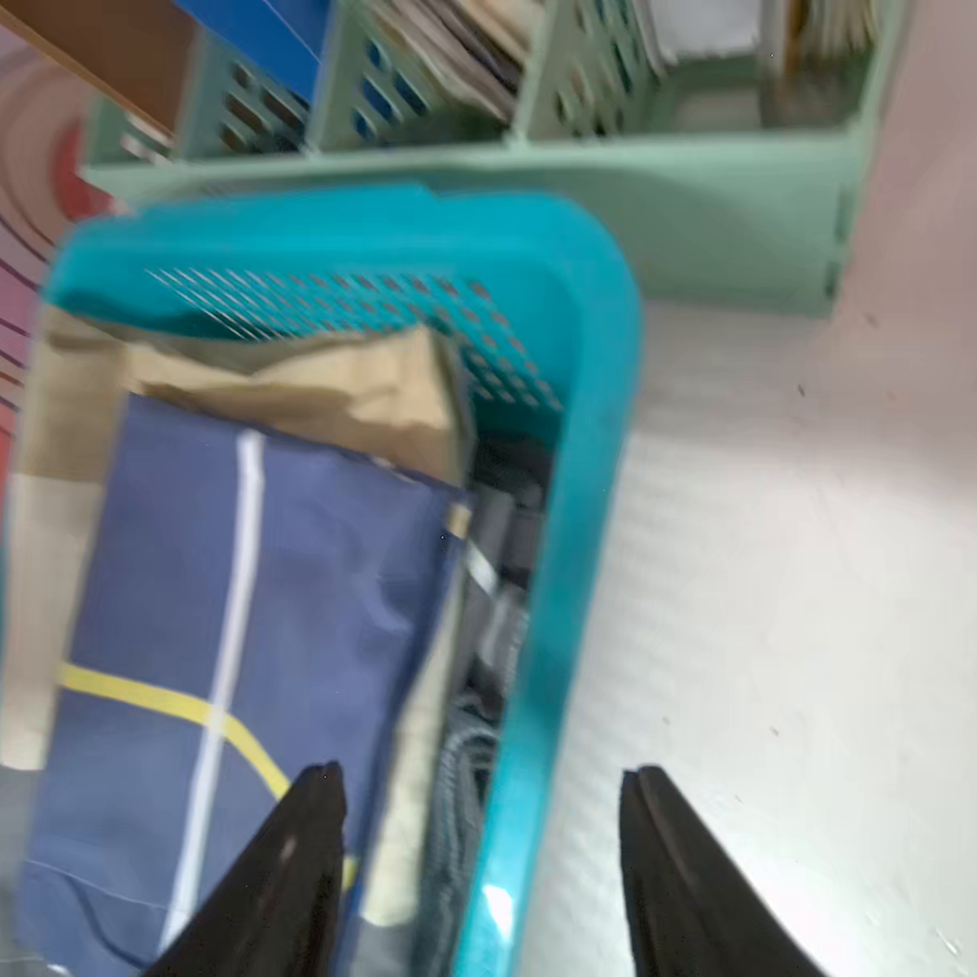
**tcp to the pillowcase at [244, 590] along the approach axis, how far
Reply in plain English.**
Estimated 10.3 cm.

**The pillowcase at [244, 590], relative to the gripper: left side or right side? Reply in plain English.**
From what I can see, left.

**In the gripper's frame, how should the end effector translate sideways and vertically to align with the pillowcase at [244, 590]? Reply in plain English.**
Go 9.5 cm to the left and 3.5 cm down.

